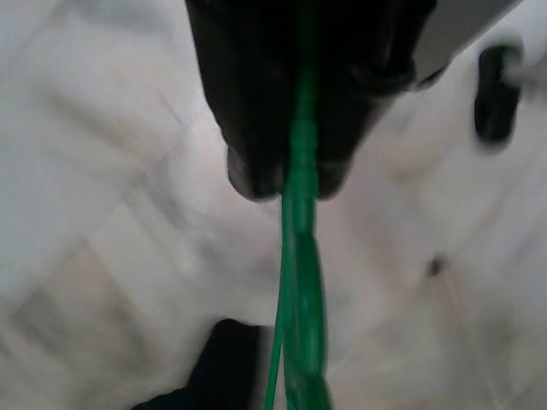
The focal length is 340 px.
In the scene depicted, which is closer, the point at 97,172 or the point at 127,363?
the point at 97,172

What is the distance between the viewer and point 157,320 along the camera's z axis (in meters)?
0.716

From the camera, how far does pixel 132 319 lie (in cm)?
72.5

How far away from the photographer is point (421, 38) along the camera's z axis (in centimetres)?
8.3

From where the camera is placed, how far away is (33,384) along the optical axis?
83.3 cm

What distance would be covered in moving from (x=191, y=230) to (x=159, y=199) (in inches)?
3.38

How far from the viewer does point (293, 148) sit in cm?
7.2

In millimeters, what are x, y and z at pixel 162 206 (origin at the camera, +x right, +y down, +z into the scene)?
(-214, -8, 658)

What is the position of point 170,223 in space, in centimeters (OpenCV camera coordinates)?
(-20.0, 2.5, 66.3)

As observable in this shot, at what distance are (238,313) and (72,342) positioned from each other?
0.420m

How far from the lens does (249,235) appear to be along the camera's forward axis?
0.663 m

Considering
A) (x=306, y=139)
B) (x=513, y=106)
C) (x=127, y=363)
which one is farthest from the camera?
(x=127, y=363)

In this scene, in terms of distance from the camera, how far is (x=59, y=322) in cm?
76.7

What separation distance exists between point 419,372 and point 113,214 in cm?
78.2

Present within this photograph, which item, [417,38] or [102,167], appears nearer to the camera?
[417,38]

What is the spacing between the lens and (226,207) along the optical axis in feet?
2.152

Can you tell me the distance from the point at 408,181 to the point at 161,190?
1.541ft

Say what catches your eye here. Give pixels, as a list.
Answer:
- green hanger (295, 282)
